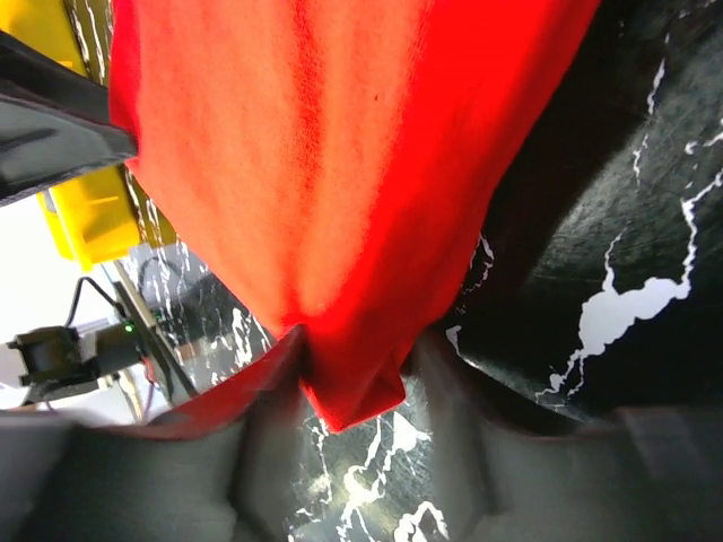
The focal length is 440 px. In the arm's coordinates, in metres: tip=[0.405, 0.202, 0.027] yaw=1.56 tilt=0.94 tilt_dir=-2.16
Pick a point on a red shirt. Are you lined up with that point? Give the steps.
Red shirt: at (329, 158)
Spot straight below the gripper: (360, 333)
Error right in the picture ~ -0.001 m
Error up in the picture ~ 0.059 m
Picture right, in the arm's axes = (cos(yaw), sin(yaw)) = (cos(1.56), sin(1.56)) = (0.011, 1.000)
Picture up, in the arm's axes = (-sin(yaw), cos(yaw)) = (-1.000, 0.011)
Move = error right * picture right + error up * picture up = -0.001 * (0.011, 1.000) + 0.059 * (-1.000, 0.011) = (-0.059, 0.000) m
Goal = tip + move = (0.405, 0.202) + (-0.059, 0.000) = (0.346, 0.202) m
Distance to move = sqrt((-0.059)**2 + 0.000**2) = 0.059 m
Lined up (within 0.02 m)? 0.059 >= 0.02, so no
